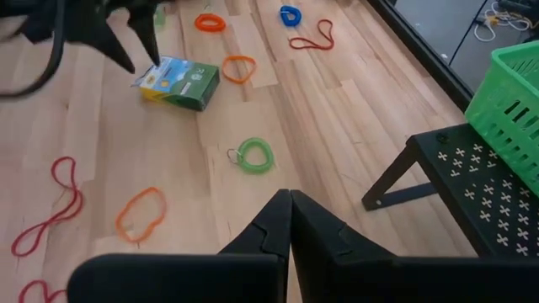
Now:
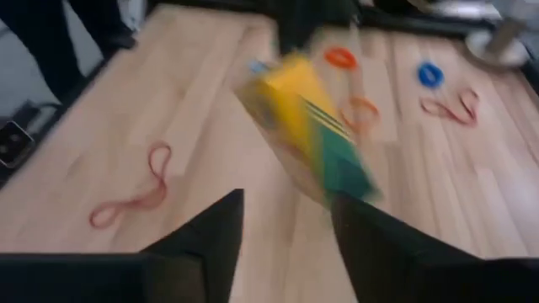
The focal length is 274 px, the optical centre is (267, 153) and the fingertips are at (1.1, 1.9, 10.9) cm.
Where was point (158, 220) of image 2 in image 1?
[84, 224]
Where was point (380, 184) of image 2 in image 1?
[271, 119]
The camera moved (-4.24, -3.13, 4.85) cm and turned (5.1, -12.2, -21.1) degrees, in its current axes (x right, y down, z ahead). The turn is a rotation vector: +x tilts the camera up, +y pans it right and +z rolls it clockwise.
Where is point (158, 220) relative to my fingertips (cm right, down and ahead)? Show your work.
Same point in image 1: (84, 224)
Lens distortion: small
Without the rotation = (84, 224) rotated by (-5.1, 12.2, 21.1) degrees = (140, 186)
Shift in y = 186 - 220 = -34 px
Pixels from centre = 186 - 153 = 33 px
Depth = (focal length * move down - pixels from centre * move ahead) / shift = (274 * (-3.13) - 33 * 4.85) / (-34) = (-857.62 - 160.05) / (-34) = -1017.67 / (-34) = 29.9 cm
Right of the camera = (x - centre x) * depth / focal length = (158 - 267) * 29.9 / 274 = -11.9 cm
Down from the camera = (y - centre y) * depth / focal length = (220 - 153) * 29.9 / 274 = 7.3 cm
Offset = (right, down, depth) - fingertips = (-11.9, 7.3, 29.9) - (1.1, 1.9, 10.9) = (-13.0, 5.4, 19.0) cm
If I closed now, would that point be between the fingertips? no
